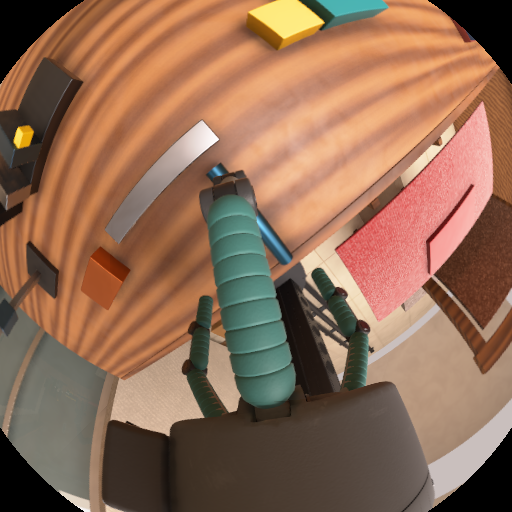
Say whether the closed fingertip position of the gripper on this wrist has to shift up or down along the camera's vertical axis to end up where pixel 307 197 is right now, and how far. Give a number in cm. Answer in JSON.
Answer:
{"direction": "up", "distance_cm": 7.2}

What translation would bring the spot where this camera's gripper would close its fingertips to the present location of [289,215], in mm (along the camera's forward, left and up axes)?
(38, -42, 51)

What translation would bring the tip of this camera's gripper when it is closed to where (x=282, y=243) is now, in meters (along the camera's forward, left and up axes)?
(0.040, -0.033, 0.018)

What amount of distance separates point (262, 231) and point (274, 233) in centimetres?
1.6

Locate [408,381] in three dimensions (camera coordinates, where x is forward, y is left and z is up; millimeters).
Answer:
(2051, -2847, -2343)

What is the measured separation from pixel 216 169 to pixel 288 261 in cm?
13.5

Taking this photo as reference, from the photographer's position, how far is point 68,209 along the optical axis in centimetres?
16.0

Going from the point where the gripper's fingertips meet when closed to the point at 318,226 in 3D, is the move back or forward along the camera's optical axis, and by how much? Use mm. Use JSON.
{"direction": "forward", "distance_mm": 50}

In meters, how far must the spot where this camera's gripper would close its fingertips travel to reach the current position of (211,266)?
0.086

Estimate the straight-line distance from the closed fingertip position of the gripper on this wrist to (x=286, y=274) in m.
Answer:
0.748

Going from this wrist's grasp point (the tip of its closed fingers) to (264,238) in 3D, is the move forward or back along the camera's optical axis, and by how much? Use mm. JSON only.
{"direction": "forward", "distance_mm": 29}

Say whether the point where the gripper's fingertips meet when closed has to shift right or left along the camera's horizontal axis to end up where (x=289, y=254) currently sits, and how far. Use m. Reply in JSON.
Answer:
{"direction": "right", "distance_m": 0.043}

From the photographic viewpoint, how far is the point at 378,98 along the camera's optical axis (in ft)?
0.442

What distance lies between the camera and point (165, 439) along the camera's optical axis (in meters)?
0.033

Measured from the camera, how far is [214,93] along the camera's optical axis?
13.1 centimetres

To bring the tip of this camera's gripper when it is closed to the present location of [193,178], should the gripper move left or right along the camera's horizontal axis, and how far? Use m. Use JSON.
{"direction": "left", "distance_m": 0.064}

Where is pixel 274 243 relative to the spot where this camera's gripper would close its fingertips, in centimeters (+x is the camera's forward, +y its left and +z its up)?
(3.3, -2.3, 1.8)

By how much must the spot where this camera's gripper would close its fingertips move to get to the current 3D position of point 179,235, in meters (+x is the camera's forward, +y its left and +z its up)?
(0.034, 0.090, 0.028)

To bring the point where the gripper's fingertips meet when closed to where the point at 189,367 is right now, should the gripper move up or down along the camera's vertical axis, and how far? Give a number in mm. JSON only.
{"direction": "down", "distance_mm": 84}
